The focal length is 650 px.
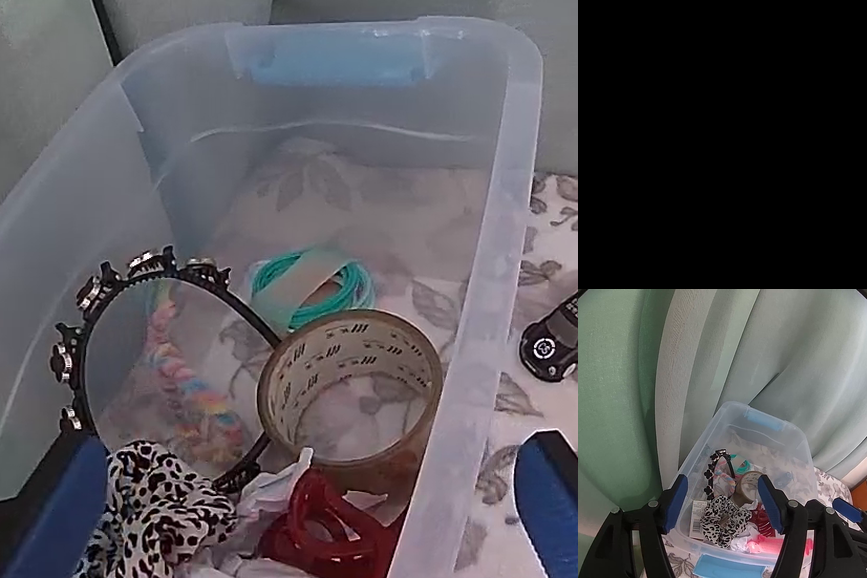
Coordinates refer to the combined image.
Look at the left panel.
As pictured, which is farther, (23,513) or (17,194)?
(17,194)

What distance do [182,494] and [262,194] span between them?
0.23 metres

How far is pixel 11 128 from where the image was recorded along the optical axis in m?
0.30

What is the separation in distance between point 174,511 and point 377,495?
0.09 m

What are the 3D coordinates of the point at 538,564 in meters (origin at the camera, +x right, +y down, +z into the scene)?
(0.114, 0.129, 0.264)

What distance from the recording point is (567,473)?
95 mm

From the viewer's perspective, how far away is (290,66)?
313mm

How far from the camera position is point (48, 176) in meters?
0.27

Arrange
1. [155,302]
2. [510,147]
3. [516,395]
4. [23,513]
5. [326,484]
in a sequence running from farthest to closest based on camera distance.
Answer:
[155,302]
[516,395]
[326,484]
[510,147]
[23,513]

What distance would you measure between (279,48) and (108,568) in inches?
9.79

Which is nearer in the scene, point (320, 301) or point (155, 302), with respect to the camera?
point (320, 301)

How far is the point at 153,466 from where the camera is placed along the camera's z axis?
9.90 inches

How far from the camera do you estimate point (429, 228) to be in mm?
408

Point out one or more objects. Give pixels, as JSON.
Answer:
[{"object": "clear container", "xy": [504, 194]}]

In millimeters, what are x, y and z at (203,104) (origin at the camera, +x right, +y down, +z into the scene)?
(-47, -101, 343)

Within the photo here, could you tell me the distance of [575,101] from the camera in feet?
1.10

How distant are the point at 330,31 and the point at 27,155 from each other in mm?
171

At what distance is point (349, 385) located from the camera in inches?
13.90
